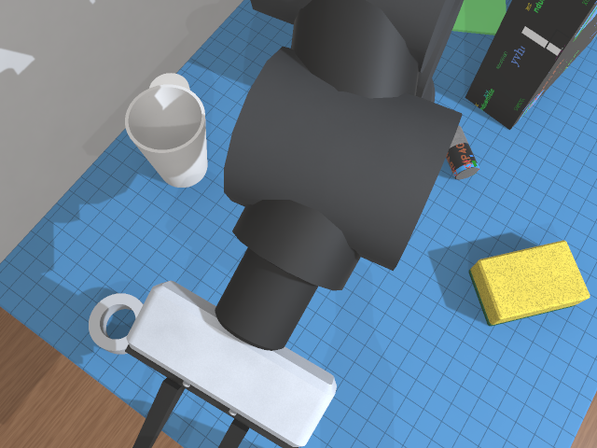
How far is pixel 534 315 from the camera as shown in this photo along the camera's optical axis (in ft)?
1.754

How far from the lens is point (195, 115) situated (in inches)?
21.22

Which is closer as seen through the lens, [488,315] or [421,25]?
[421,25]

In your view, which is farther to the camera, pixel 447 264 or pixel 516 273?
pixel 447 264

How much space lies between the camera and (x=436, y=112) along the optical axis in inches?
12.16

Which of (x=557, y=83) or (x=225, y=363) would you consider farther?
(x=557, y=83)

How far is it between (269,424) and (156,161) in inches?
10.61

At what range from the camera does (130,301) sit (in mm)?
518

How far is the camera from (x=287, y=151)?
30.2cm

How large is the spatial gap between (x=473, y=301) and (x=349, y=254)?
25.9cm

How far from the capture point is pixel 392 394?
50.8 centimetres

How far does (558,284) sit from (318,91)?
0.329 metres

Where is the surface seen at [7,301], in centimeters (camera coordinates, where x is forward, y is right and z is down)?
(53.6, -27.3, 7.3)

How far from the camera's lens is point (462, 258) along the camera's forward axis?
21.92 inches

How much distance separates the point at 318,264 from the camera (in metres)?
0.319

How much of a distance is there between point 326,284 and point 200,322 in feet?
0.277

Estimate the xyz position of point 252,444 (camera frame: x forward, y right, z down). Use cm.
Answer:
(49.1, -4.0, 19.0)
